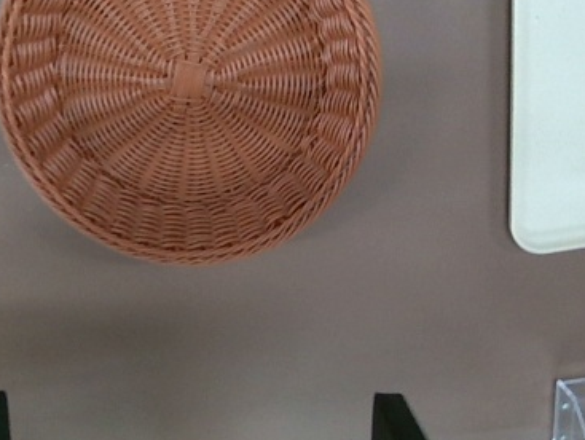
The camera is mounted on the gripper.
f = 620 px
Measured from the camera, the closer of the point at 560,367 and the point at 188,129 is the point at 188,129.
